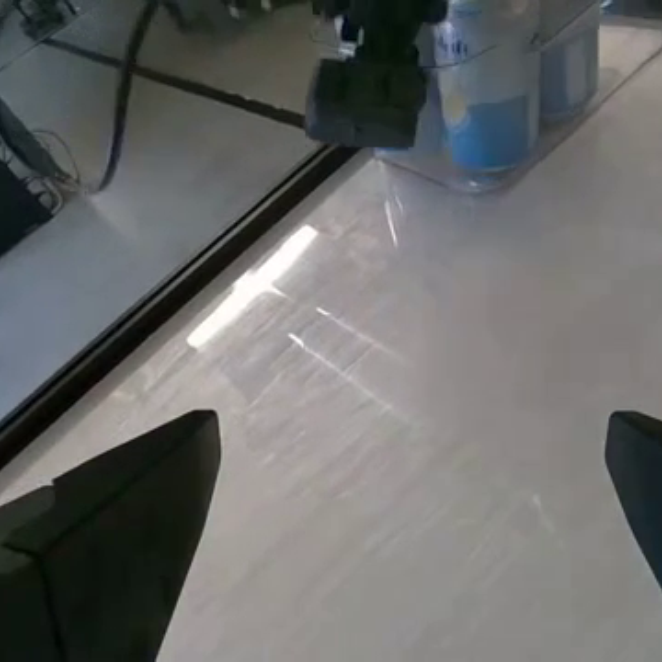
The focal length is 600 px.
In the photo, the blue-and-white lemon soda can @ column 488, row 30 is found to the right of the gripper.
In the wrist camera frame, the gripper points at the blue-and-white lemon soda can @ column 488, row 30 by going up.
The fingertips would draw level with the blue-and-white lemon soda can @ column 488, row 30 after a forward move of 29 cm.
